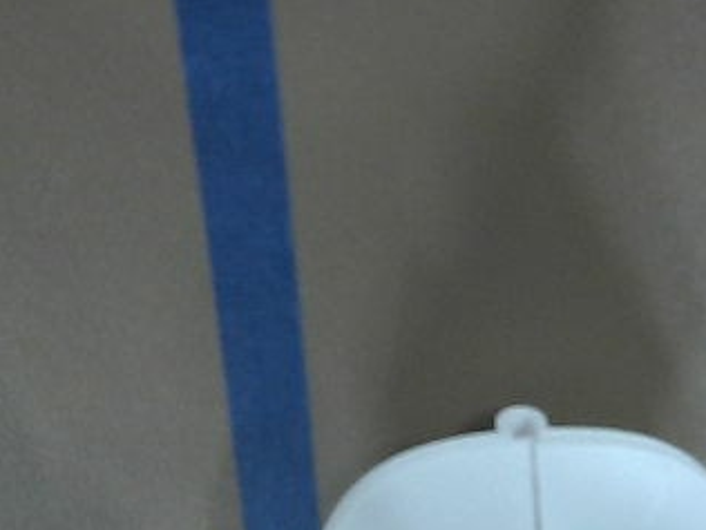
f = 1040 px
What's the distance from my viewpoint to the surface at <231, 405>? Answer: 0.133 m
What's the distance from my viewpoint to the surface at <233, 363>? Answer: 0.131 m
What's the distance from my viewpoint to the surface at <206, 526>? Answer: 0.142 m
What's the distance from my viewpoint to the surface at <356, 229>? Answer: 0.122 m
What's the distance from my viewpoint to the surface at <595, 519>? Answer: 0.119 m
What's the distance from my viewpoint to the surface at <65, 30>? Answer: 0.113 m
